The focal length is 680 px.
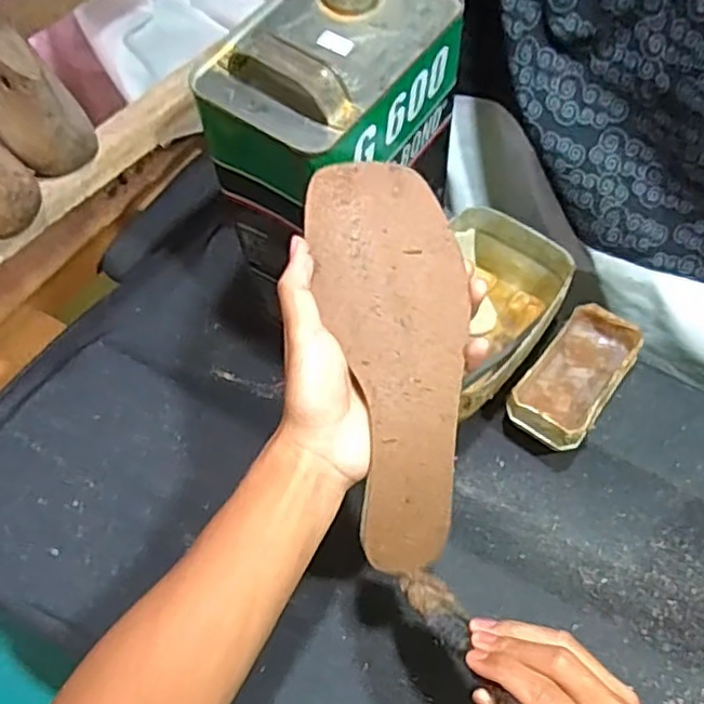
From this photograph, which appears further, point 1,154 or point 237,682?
point 1,154

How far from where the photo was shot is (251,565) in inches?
14.14

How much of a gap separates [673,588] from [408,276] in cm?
34.7

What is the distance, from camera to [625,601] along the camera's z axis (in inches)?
19.69

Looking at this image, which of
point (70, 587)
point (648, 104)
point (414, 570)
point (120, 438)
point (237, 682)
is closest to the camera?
point (237, 682)

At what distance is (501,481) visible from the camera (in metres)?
0.580

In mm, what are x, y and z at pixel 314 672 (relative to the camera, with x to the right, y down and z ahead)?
(-27, 236, 470)

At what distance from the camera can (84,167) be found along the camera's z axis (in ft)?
1.675

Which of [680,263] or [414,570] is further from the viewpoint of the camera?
[680,263]

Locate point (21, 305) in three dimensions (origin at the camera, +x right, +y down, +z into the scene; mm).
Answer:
(-295, -32, 668)

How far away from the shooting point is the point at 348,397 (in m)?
0.385

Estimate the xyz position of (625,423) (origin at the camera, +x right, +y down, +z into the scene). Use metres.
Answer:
(0.236, 0.064, 0.566)

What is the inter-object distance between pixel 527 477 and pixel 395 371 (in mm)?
248

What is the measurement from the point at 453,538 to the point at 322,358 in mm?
233

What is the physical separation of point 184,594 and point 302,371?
5.23 inches

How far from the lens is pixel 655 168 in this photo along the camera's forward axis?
0.684 meters

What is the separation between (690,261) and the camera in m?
0.708

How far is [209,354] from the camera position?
664mm

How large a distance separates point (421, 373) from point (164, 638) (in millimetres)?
196

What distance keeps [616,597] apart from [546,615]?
67mm

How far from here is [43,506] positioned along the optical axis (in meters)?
0.556

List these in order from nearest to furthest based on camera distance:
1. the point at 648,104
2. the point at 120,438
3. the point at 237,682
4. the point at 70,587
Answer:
the point at 237,682 → the point at 70,587 → the point at 120,438 → the point at 648,104

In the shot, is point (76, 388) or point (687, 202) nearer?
point (76, 388)
